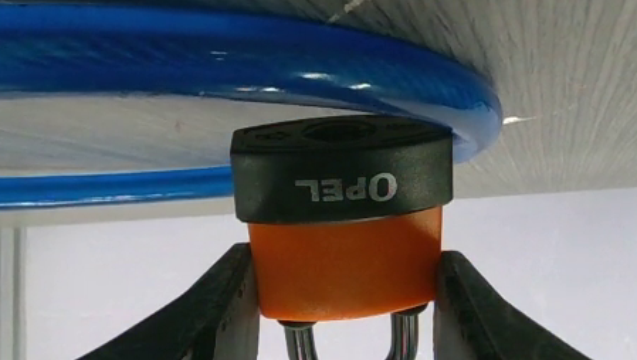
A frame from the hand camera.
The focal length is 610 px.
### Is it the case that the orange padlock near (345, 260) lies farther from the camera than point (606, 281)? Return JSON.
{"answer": false}

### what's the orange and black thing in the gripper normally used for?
locking things to secure them

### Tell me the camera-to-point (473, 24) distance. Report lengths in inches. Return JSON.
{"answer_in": 3.8}

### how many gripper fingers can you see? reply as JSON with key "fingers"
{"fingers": 2}

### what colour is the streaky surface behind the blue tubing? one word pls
Grey

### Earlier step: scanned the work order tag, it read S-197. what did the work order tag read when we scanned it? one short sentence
The work order tag read S-197.

